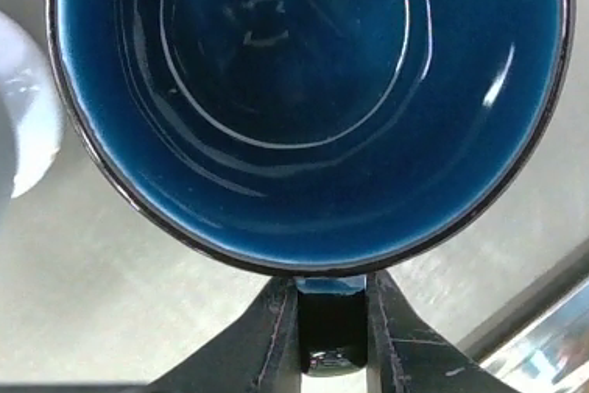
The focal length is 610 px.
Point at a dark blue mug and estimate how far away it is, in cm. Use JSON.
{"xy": [310, 25], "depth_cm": 15.3}
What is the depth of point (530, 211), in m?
0.215
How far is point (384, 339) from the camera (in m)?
0.098
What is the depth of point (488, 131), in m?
0.125
